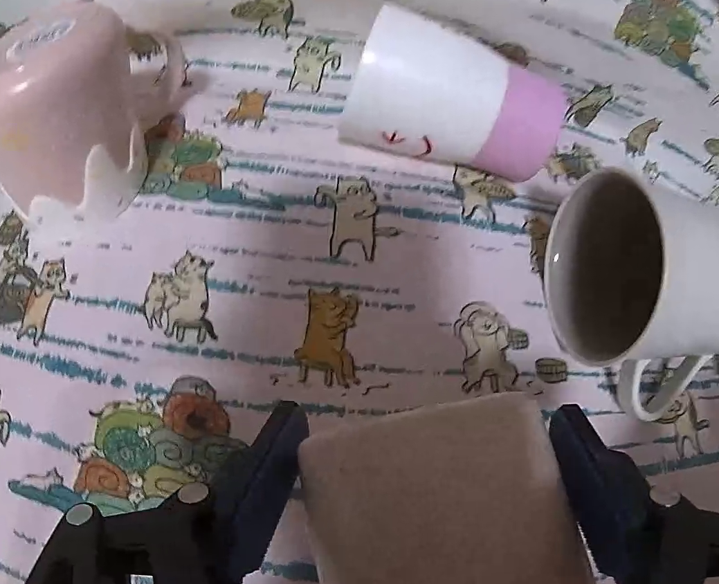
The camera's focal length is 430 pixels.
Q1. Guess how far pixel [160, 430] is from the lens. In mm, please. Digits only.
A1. 141

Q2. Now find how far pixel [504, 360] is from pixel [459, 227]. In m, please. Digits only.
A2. 0.074

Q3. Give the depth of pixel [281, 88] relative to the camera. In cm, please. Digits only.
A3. 25.0

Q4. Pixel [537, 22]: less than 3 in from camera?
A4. nope

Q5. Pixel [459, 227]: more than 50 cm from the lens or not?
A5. nope

